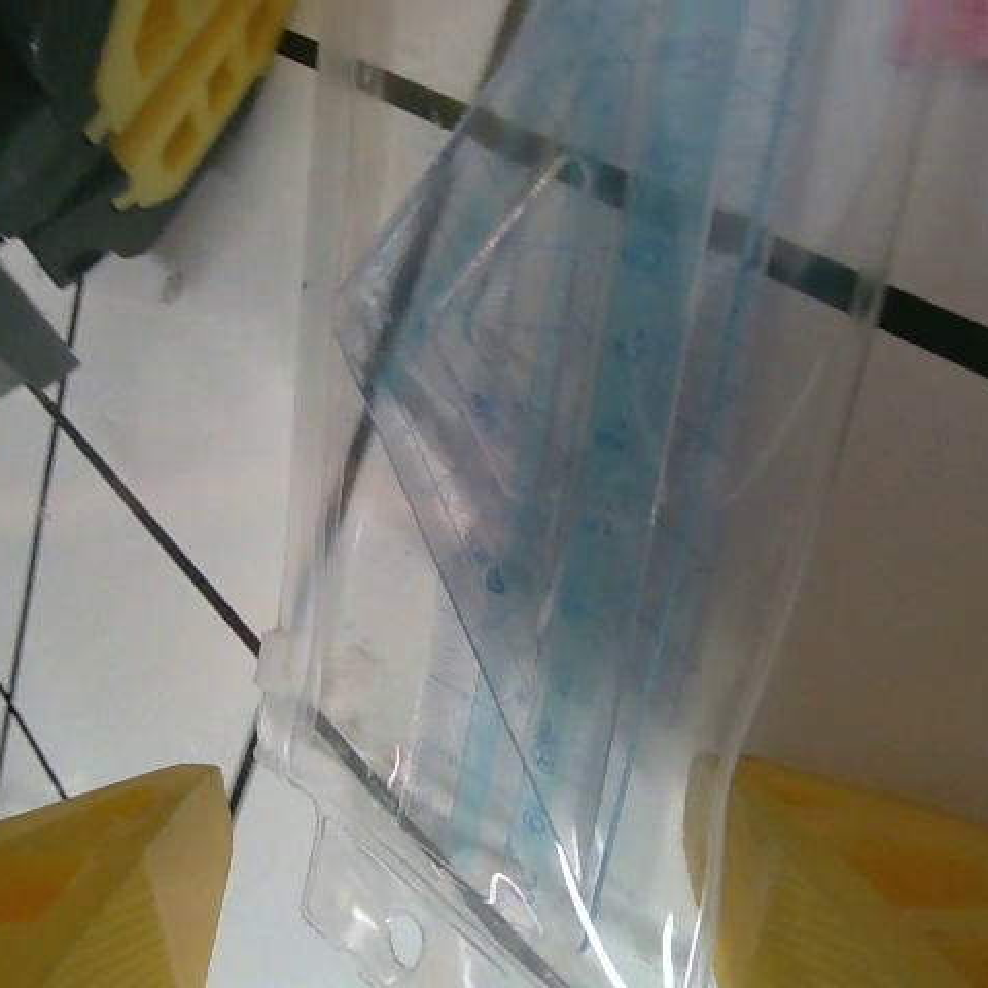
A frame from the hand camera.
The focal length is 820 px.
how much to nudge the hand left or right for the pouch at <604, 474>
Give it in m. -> About 0.019 m to the right.
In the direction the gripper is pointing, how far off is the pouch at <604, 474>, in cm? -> About 2.6 cm.
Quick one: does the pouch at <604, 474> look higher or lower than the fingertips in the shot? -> The pouch at <604, 474> is higher in the shot.
